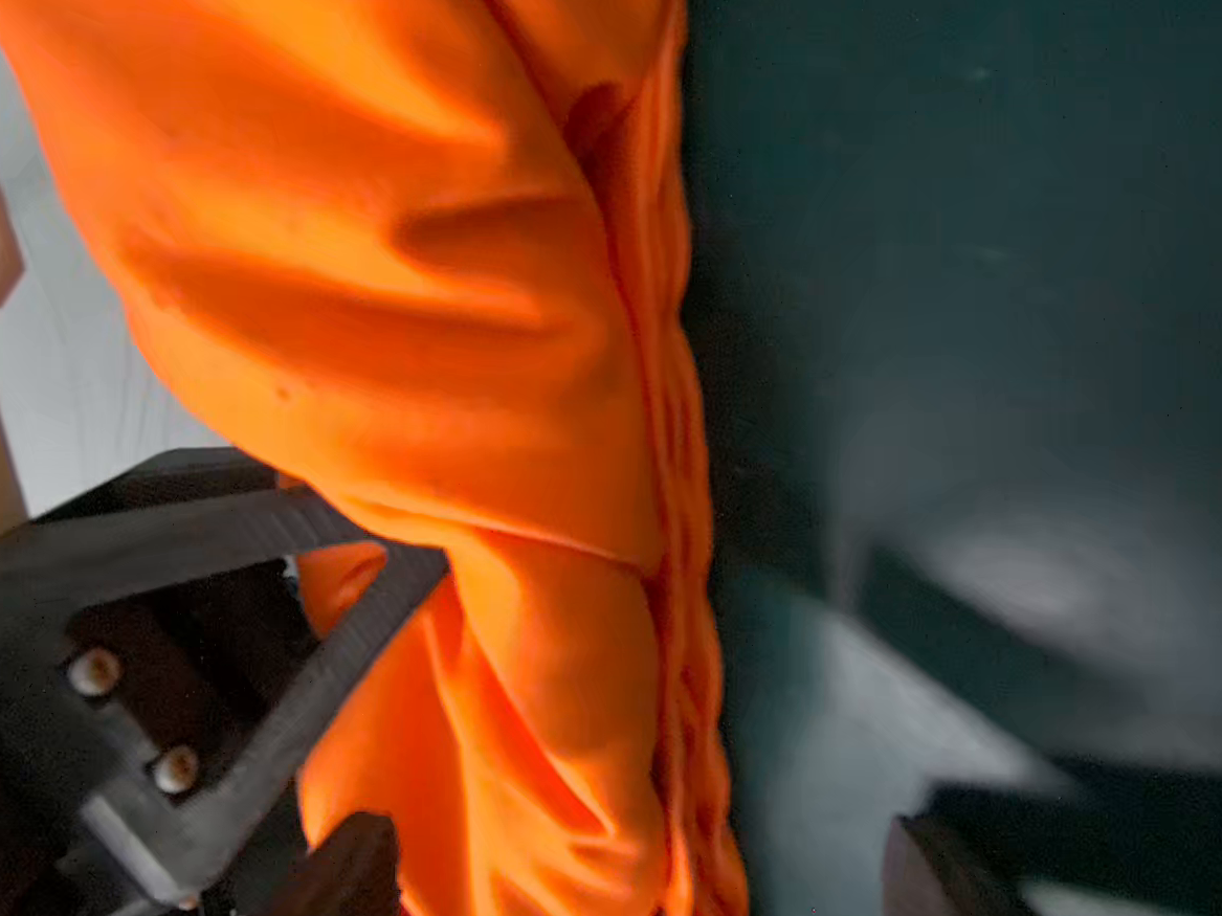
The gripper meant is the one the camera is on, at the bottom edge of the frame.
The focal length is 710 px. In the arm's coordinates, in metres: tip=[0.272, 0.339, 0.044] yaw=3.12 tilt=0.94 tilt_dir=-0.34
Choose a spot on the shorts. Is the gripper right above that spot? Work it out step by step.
Shorts: pixel (416, 278)
Where the gripper would land: (785, 766)
Error right in the picture ≈ -0.017 m
Error up in the picture ≈ 0.072 m
Picture right, in the arm's axes = (cos(yaw), sin(yaw)) = (cos(3.12), sin(3.12)) = (-1.000, 0.022)
Picture up, in the arm's axes = (-sin(yaw), cos(yaw)) = (-0.022, -1.000)
Move = error right × picture right + error up × picture up = -0.017 × (-1.000, 0.022) + 0.072 × (-0.022, -1.000) = (0.015, -0.072) m
New position = tip + move = (0.272, 0.339) + (0.015, -0.072) = (0.287, 0.267) m
Distance to move = √(0.015² + (-0.072)²) = 0.074 m
Lined up (within 0.02 m)? 0.074 ≥ 0.02, so no
